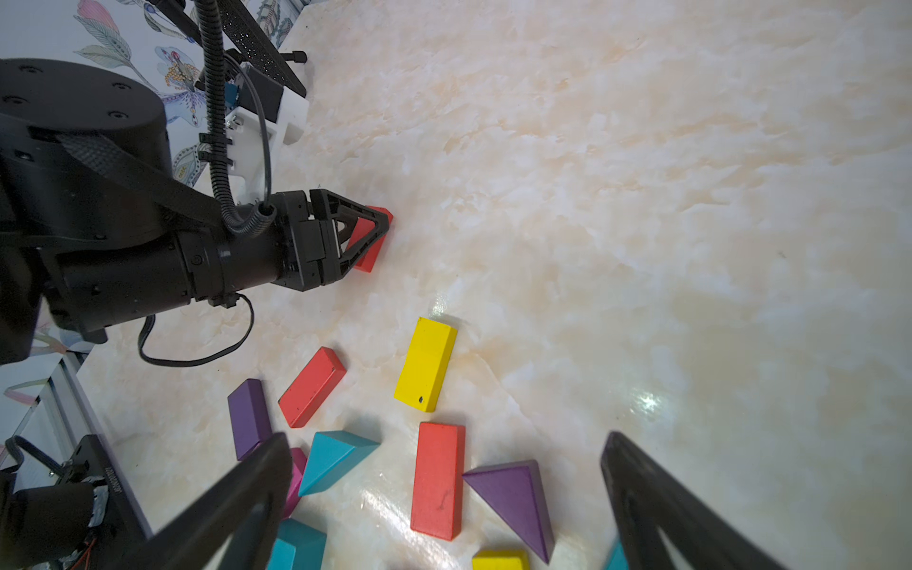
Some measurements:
Distance from the claw tips to the purple brick seen at (x=251, y=428) is estimated at 10.8 in.
The gap from the gripper tips to the yellow brick seen at (x=419, y=384) is around 5.7 in.
